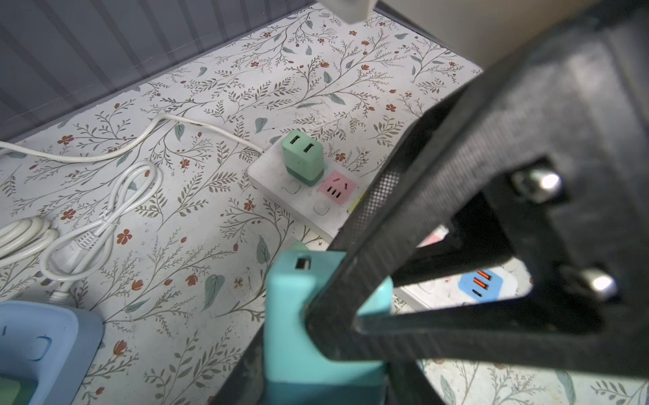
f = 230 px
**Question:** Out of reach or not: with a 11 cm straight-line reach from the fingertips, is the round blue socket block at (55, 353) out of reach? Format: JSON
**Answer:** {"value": true}

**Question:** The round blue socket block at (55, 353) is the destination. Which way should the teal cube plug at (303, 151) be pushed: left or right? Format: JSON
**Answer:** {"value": "left"}

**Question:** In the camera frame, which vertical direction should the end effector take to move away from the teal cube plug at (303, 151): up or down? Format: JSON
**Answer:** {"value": "down"}

